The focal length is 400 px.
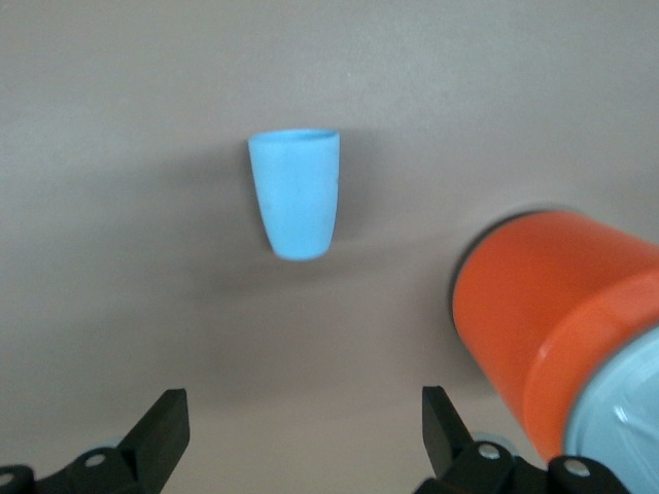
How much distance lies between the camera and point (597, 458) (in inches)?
9.35

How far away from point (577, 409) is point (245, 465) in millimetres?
412

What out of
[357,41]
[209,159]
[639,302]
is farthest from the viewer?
[209,159]

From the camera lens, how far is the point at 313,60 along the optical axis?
0.35 meters

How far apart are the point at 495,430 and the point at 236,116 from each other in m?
0.47

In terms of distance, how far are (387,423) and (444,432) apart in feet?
1.31

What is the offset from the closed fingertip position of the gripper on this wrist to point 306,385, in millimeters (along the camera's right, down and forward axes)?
(-19, 99, 298)

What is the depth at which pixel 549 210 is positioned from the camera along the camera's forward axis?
40.2 centimetres

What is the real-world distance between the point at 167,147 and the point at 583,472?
386 millimetres

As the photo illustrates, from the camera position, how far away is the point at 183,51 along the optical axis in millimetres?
351

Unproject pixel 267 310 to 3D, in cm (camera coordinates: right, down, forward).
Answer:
(-7.0, 6.7, 43.1)

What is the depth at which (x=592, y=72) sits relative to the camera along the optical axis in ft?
1.19

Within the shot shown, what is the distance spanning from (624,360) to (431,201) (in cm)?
21.9

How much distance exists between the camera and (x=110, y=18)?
0.34 m

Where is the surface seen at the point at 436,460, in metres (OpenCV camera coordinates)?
(0.034, 0.070, 0.130)

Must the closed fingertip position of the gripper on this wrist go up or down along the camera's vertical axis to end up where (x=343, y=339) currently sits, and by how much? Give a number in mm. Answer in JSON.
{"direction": "down", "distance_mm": 41}

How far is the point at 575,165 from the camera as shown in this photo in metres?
0.39

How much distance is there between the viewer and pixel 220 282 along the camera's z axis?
16.54 inches

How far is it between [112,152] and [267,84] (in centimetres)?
16.1

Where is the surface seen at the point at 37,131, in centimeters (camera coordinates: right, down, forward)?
(-27.5, -11.0, 36.8)

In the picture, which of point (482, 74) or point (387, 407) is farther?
point (387, 407)

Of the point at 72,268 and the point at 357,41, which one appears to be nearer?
the point at 357,41

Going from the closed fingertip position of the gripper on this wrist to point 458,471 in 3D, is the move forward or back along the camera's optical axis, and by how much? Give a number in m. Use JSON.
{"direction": "back", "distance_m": 0.067}

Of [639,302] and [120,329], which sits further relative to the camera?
[120,329]

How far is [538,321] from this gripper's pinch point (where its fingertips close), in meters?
0.19

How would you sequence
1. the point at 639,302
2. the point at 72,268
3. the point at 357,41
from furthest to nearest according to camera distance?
the point at 72,268
the point at 357,41
the point at 639,302

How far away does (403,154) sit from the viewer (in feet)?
1.25
